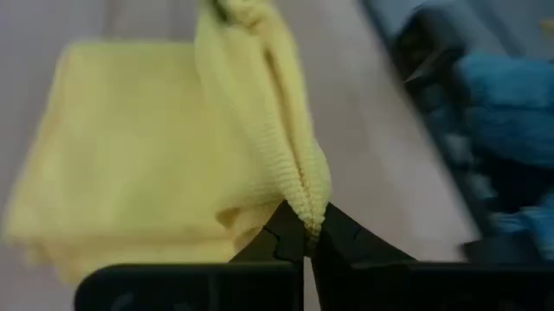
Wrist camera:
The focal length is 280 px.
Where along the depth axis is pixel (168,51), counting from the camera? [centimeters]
20 cm
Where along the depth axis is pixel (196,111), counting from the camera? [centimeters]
18 cm
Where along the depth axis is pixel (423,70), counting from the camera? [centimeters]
22 cm
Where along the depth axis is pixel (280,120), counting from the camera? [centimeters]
11 cm
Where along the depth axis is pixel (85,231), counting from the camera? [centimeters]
14 cm
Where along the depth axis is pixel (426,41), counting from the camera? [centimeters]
21 cm
